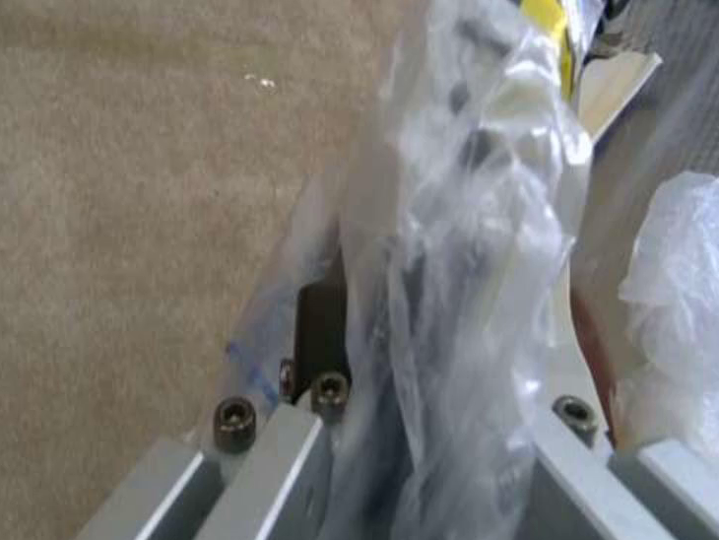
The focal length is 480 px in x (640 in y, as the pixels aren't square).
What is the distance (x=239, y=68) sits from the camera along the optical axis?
0.61m

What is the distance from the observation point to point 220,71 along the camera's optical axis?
1.954ft

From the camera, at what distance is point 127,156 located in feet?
1.60

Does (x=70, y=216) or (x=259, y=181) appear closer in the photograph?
(x=70, y=216)

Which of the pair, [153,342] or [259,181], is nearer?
[153,342]

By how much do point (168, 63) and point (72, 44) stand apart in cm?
10.3

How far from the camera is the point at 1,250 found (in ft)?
1.29

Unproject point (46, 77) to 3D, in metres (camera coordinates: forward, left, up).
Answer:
(0.477, 0.325, 0.151)

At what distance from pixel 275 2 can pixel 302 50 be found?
7.3 centimetres

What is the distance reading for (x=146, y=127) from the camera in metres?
0.51

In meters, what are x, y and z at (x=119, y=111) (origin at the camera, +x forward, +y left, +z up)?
(0.504, 0.260, 0.129)

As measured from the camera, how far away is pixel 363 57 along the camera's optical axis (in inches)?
29.35

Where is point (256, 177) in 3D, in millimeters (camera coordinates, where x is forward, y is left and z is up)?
(558, 121, 81)

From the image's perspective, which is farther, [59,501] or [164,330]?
[164,330]

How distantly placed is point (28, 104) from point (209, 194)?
0.19 meters

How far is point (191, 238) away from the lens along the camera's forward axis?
1.599 ft

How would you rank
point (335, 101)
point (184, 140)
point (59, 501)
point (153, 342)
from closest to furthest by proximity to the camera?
point (59, 501) < point (153, 342) < point (184, 140) < point (335, 101)

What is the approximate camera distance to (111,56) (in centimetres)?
52.5

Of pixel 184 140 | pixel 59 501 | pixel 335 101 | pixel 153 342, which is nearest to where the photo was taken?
pixel 59 501

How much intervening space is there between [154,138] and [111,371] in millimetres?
205

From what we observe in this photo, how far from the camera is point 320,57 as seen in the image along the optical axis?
69.8 cm

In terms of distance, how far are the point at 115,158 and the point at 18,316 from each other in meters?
0.16

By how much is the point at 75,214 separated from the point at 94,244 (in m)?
0.03
